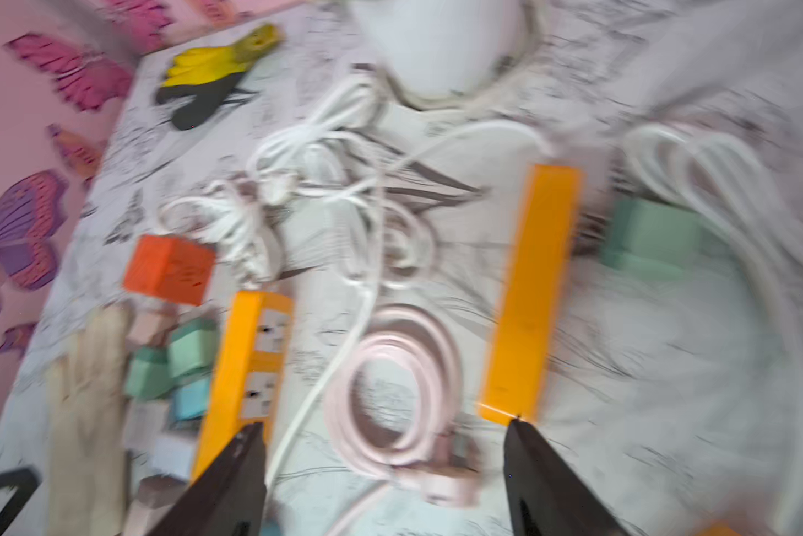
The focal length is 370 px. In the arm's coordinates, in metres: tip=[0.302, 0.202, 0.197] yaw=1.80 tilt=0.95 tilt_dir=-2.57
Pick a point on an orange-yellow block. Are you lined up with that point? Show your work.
Orange-yellow block: at (531, 283)
Going straight down, the gripper lands at: (494, 425)
Gap right in the picture ≈ 0.032 m
Gap up in the picture ≈ 0.075 m
Picture right, in the arm's axes = (cos(yaw), sin(yaw)) = (cos(1.80), sin(1.80)) = (-0.227, 0.974)
Picture up, in the arm's axes = (-sin(yaw), cos(yaw)) = (-0.974, -0.227)
Move = gap right * picture right + gap up * picture up = 0.032 * (-0.227, 0.974) + 0.075 * (-0.974, -0.227) = (-0.080, 0.014) m
Target = tip + move = (0.302, 0.202) + (-0.080, 0.014) = (0.222, 0.216) m
Length of the move = sqrt((-0.080)^2 + 0.014^2) = 0.081 m
Lined up (within 0.02 m)? 0.081 >= 0.02, so no
